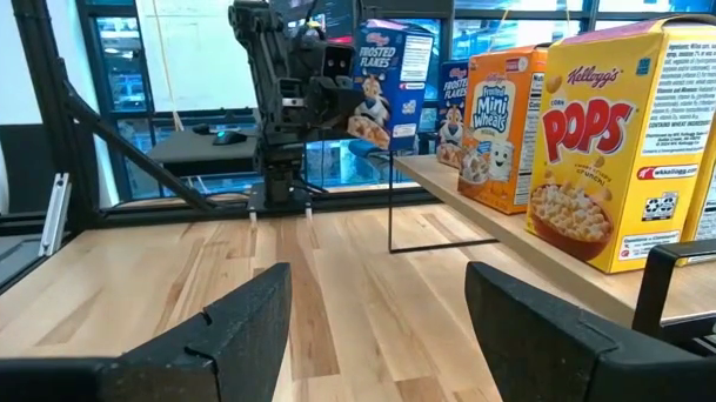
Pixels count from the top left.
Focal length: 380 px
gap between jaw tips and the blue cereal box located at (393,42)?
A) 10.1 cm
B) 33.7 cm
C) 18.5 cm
B
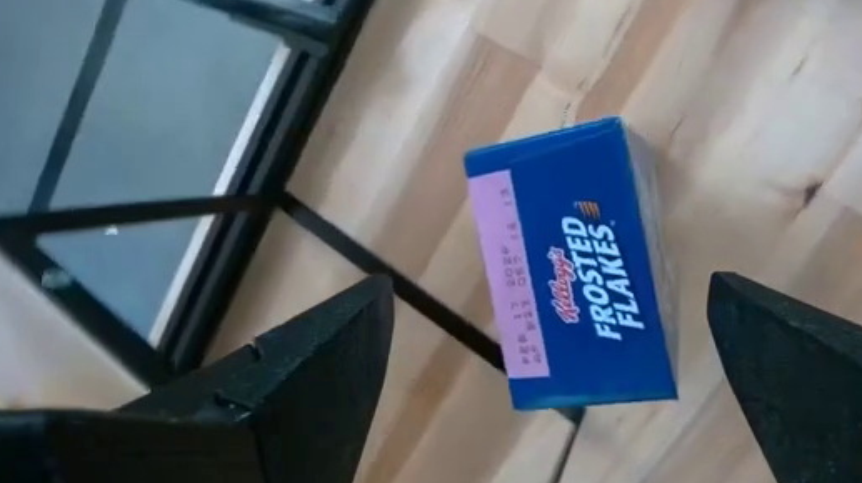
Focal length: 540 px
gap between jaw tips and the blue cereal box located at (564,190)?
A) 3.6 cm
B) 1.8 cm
A
